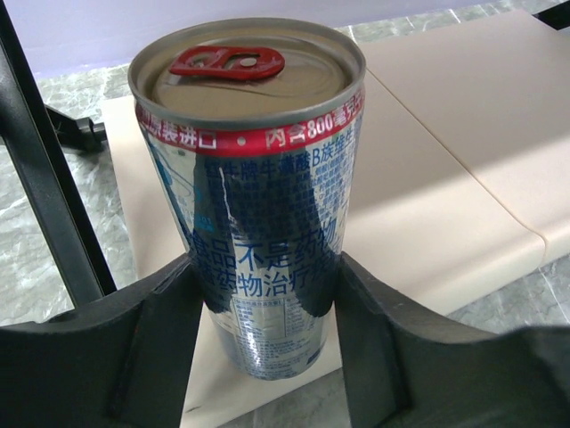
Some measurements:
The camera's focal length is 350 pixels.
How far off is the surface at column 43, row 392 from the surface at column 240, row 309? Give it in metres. About 0.065m.
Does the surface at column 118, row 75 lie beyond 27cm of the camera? Yes.
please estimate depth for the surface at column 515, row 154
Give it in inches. About 10.1in.
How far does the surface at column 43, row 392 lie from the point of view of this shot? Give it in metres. About 0.053m.
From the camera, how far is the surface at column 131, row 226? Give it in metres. About 0.211m.
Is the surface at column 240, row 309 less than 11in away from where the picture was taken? Yes.
